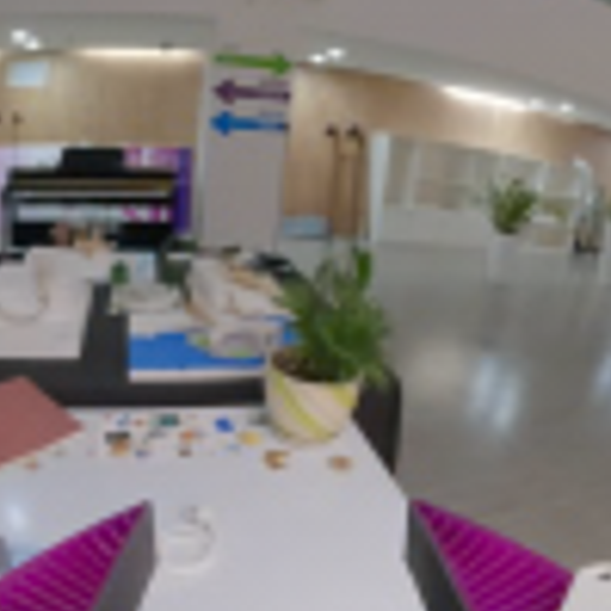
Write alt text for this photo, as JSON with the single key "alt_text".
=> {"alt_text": "Blurry wrist-camera view of a white table with a potted plant and scattered small pieces, in a large indoor hall with coloured arrow signs"}
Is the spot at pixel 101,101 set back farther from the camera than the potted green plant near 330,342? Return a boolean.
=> true
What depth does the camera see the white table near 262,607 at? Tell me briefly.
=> Depth: 2.0 feet.
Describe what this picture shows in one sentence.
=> A gripper with magenta ridged jaws is held over a white table with small colourful pieces and a potted plant on it, in a bright indoor hall with a piano and arrow signs in the background.
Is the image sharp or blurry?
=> Blurry and low resolution
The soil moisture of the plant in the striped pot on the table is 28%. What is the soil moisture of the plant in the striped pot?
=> 28%
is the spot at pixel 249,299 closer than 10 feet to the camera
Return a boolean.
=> true
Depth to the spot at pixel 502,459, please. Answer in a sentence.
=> It's about 8.2 feet away.
